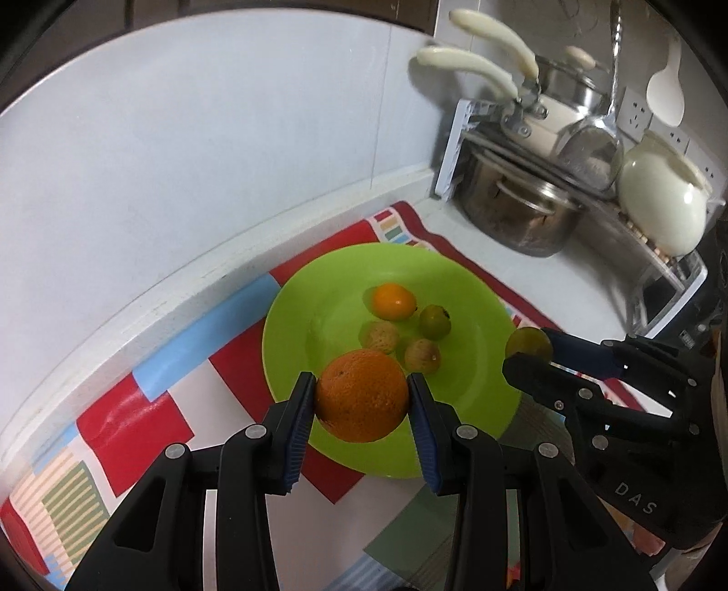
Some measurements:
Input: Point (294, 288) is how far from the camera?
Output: About 9.4 in
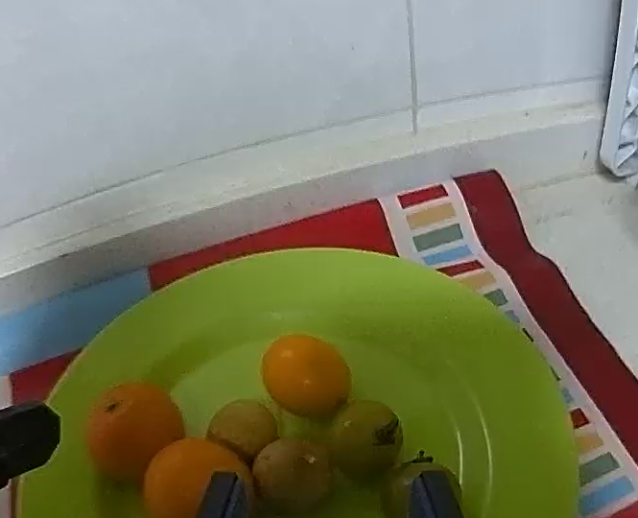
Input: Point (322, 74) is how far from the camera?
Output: About 11.3 in
